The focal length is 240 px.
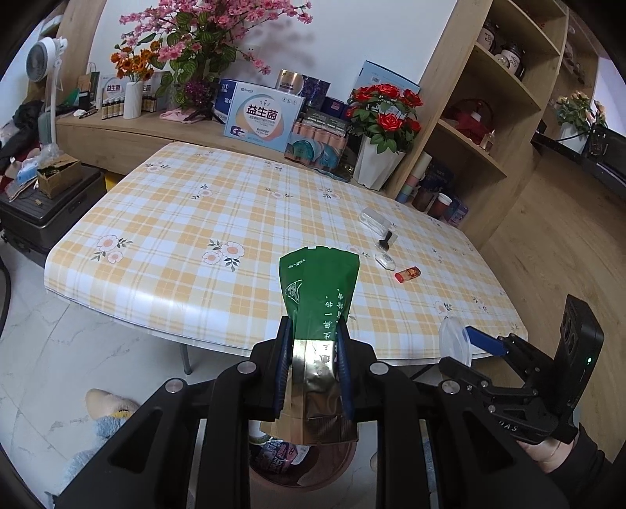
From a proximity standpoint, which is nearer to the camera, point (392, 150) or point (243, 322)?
point (243, 322)

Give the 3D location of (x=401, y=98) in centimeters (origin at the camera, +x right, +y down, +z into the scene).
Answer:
(30.8, -55.6, 64.9)

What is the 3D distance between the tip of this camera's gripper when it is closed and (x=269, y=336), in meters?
0.182

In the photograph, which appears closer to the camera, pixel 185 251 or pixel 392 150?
pixel 185 251

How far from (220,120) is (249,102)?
29.0cm

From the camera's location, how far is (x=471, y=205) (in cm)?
93.4

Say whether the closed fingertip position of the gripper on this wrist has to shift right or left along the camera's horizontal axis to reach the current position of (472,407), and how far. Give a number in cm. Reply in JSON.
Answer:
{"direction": "right", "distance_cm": 4.9}

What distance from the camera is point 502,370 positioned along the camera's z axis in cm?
61.4

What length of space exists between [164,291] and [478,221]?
1.139m

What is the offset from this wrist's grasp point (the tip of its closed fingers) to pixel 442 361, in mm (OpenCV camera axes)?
(118, 56, 49)

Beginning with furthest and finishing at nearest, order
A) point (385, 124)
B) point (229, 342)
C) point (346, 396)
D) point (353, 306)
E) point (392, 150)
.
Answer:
point (392, 150)
point (385, 124)
point (353, 306)
point (229, 342)
point (346, 396)

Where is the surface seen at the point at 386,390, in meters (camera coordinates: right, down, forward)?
(0.023, 0.040, 0.064)

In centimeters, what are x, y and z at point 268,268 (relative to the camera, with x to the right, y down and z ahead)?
(-6.5, 1.3, 36.8)

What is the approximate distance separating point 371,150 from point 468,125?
1.725ft

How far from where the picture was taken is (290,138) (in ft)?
2.570

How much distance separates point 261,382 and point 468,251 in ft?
3.080

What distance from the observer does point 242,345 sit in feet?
0.923

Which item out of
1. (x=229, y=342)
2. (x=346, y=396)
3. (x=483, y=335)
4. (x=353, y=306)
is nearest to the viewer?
(x=346, y=396)

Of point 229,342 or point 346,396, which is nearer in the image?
point 346,396

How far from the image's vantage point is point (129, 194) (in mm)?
368

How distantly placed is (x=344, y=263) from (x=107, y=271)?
32.3 cm

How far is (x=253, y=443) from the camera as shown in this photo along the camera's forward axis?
47.1 centimetres

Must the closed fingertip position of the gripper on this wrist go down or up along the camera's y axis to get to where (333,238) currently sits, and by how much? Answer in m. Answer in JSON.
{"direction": "up", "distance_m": 0.079}

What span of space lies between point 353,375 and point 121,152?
1252mm

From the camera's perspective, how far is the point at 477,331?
21.2cm

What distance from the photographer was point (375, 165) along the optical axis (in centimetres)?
81.5

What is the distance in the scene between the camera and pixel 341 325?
10.9 centimetres
